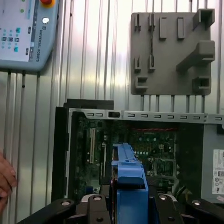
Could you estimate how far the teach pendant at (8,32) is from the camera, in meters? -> 0.474 meters.
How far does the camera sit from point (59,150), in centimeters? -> 31.3 centimeters.
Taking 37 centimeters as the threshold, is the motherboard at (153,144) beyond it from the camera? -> Yes.
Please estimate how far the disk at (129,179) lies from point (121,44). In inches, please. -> 17.1 inches.
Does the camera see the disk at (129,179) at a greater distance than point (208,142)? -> No.
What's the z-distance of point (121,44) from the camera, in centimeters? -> 49.6 centimeters.
